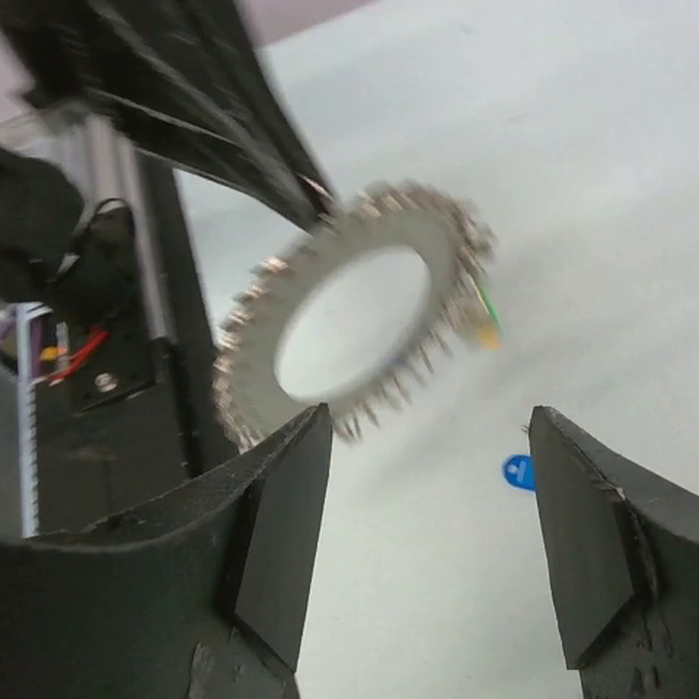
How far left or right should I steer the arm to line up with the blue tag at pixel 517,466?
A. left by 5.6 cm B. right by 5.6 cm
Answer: B
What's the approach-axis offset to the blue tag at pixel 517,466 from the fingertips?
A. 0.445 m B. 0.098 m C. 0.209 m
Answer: B
